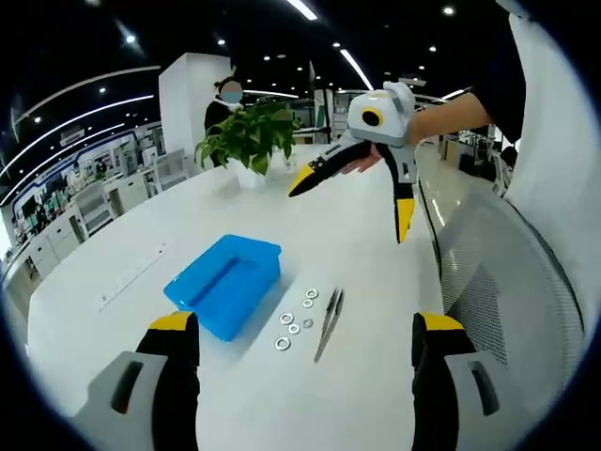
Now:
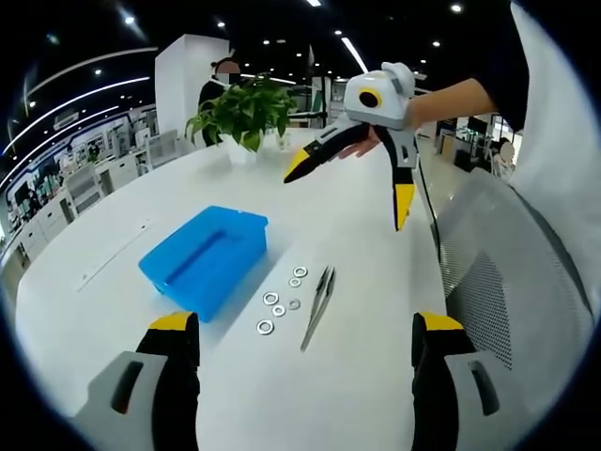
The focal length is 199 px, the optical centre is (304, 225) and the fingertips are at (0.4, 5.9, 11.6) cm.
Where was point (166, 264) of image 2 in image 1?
[189, 290]
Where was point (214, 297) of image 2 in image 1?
[235, 319]
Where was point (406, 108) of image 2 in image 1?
[406, 126]
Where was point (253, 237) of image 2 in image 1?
[267, 264]
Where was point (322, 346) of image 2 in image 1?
[332, 360]
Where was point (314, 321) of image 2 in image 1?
[325, 338]
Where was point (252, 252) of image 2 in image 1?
[266, 278]
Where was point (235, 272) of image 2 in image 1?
[253, 296]
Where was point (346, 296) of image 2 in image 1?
[354, 314]
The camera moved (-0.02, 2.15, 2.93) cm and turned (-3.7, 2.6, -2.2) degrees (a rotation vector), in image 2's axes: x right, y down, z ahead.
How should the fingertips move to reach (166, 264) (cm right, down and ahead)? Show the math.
In image 1: (189, 290)
Lens distortion: too large to triangulate
Depth: about 23.6 cm
Right of the camera: about -20.2 cm
Down from the camera: about 5.7 cm
Offset = (right, down, depth) - fingertips = (-20.2, 5.7, 23.6) - (0.4, 5.9, 11.6) = (-20.6, -0.2, 12.0) cm
If I closed now, would that point be between the fingertips? no
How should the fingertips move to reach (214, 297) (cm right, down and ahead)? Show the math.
In image 1: (235, 319)
Lens distortion: too large to triangulate
Depth: about 19.8 cm
Right of the camera: about -10.2 cm
Down from the camera: about 8.1 cm
Offset = (right, down, depth) - fingertips = (-10.2, 8.1, 19.8) - (0.4, 5.9, 11.6) = (-10.6, 2.2, 8.2) cm
If I closed now, would that point be between the fingertips? no
